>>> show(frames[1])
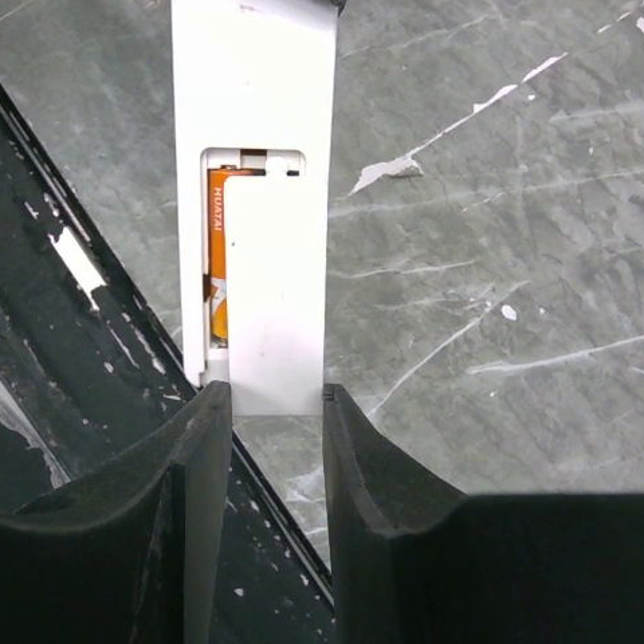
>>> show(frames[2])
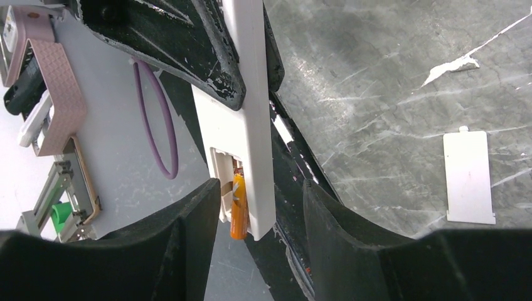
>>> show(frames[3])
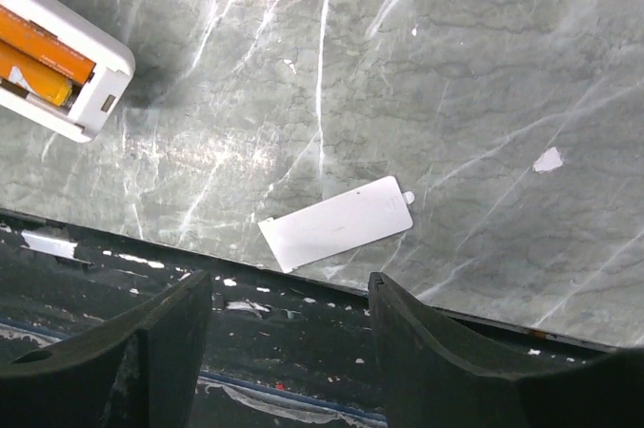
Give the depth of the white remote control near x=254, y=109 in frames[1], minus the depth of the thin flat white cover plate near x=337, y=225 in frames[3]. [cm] -4.9 cm
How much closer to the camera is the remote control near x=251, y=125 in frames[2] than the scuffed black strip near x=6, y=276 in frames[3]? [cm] 9.3 cm
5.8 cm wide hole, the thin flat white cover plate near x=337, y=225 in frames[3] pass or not yes
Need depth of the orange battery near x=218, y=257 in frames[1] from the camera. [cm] 14.1 cm
